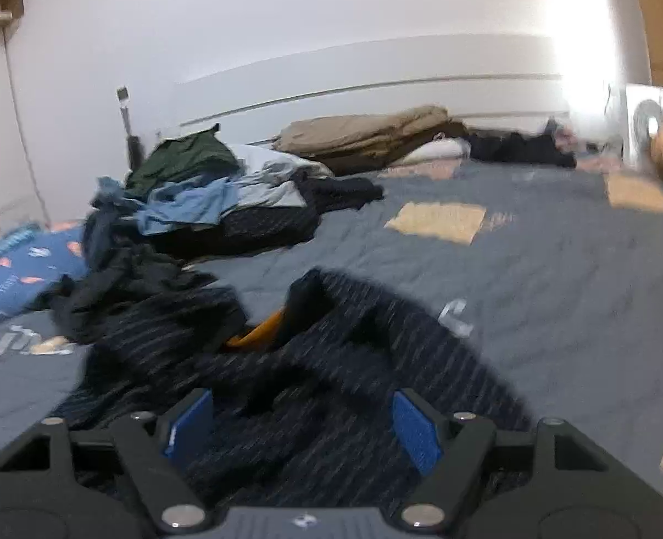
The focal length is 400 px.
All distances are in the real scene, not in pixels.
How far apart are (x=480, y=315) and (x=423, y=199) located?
51.9 cm

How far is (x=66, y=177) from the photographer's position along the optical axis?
196.2 centimetres

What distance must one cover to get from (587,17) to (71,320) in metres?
2.17

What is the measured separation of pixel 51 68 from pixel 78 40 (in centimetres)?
24.3

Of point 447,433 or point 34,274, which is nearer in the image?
point 447,433

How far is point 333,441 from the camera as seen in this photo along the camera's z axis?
0.846ft

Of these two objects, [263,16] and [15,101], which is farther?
[15,101]

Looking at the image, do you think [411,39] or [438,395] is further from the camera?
[411,39]

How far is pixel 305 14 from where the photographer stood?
1.51m

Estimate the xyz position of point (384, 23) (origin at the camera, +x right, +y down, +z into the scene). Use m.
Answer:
(0.237, -1.030, 1.486)

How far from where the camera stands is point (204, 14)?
1.55 metres

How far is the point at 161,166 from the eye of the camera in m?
0.93

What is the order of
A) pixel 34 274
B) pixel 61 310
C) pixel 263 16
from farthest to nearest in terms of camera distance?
1. pixel 263 16
2. pixel 34 274
3. pixel 61 310

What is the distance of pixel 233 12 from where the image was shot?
1.54m

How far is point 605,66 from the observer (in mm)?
1402

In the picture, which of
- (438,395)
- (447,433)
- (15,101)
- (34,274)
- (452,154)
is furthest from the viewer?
(15,101)

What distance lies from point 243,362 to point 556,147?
4.758ft

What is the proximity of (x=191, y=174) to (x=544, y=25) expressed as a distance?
1607 millimetres

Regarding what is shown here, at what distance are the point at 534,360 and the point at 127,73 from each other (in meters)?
2.11

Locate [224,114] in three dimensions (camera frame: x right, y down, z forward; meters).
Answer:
(-0.462, -0.693, 1.682)

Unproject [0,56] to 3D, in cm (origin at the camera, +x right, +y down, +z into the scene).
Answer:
(-194.0, -134.8, 159.9)

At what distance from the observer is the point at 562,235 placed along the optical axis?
0.59m

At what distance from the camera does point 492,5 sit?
4.559 feet
